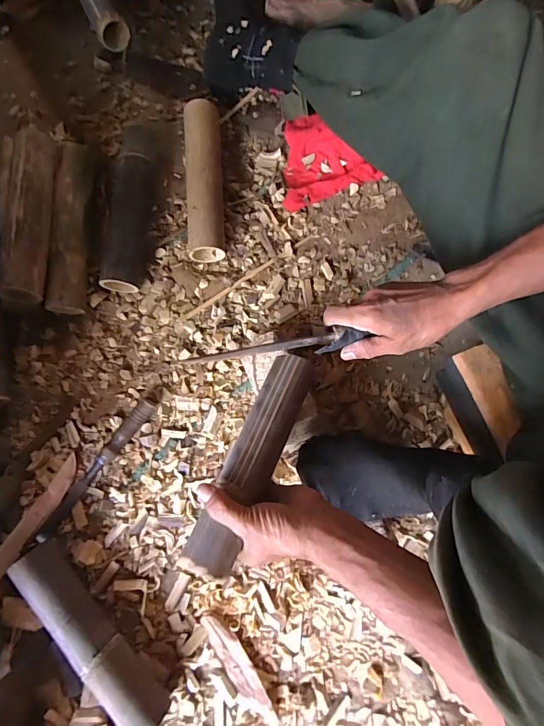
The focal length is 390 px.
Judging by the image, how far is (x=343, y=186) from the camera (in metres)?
0.627

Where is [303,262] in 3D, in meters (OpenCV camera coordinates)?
(0.050, -0.160, 0.624)

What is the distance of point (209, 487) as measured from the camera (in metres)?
0.405

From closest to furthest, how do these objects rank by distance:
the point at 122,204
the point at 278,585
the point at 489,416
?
the point at 489,416 < the point at 278,585 < the point at 122,204

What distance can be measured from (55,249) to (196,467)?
0.379m

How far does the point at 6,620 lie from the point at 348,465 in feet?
1.659

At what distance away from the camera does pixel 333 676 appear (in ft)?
1.673

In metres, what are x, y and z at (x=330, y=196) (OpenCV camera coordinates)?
(0.095, -0.271, 0.634)

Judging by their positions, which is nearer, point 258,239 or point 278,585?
point 278,585

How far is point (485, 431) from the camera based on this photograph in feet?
1.571

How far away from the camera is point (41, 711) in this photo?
522 millimetres

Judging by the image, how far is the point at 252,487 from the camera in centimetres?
42.0

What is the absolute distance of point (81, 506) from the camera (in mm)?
560

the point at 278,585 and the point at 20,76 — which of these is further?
the point at 20,76

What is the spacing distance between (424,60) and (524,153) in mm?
165

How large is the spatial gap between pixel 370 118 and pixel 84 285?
1.560ft

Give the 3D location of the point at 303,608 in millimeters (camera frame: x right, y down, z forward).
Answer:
(43, 333, 528)

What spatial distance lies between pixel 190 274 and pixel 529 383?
47.8 cm

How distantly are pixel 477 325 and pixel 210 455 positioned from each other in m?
0.390

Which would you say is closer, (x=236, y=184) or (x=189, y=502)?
(x=189, y=502)

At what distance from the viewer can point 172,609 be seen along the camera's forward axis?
530 mm

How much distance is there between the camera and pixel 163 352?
60.8cm

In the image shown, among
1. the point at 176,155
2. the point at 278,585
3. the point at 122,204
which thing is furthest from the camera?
the point at 176,155
